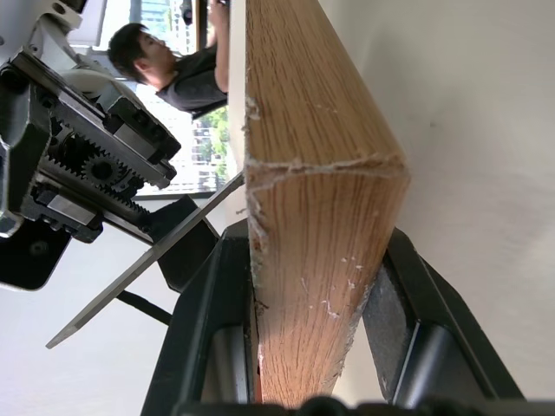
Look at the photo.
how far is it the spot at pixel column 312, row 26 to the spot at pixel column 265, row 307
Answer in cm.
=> Approximately 8.4 centimeters.
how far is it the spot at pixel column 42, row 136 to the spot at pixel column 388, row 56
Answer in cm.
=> Approximately 14.1 centimeters.
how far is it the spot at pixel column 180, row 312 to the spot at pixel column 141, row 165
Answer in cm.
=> Approximately 9.9 centimeters.
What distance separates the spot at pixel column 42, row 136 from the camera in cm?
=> Approximately 11.4 centimeters.
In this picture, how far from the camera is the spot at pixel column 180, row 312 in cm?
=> Approximately 6.5 centimeters.
